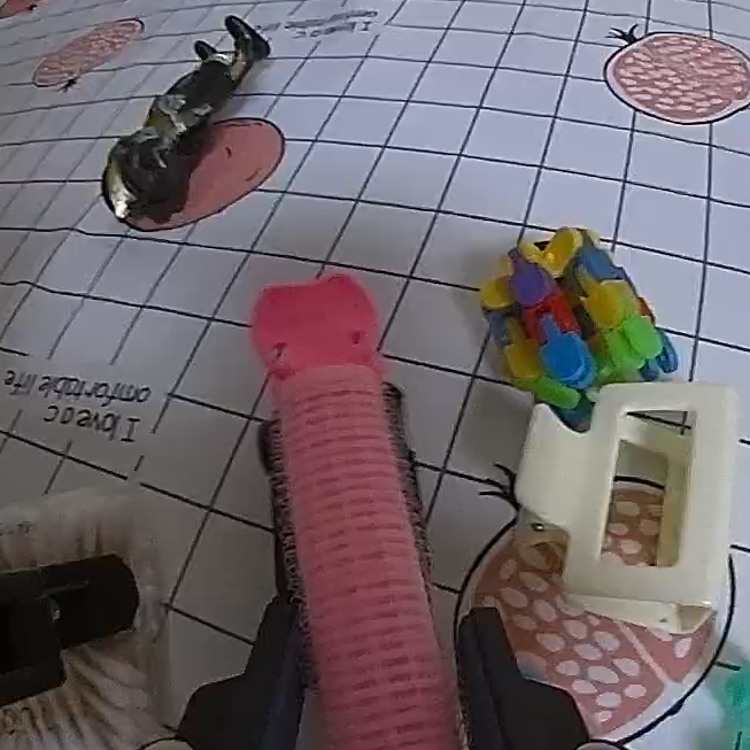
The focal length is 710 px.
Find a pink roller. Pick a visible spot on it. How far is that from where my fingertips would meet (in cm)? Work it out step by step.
Where the fingertips would meet: at (378, 635), depth ≈ 12.9 cm
Pink roller: at (389, 705), depth ≈ 11.2 cm
Ahead = object depth - fingertip depth = 11.2 - 12.9 = -1.7 cm
Right of the fingertips ≈ 0.2 cm
Down from the fingertips ≈ 0.7 cm
Straight-line distance = √(ahead² + right² + down²) = √((-1.7)² + 0.2² + 0.7²) = 1.8 cm
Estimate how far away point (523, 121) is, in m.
0.24
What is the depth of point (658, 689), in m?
0.15
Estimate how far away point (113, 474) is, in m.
0.20
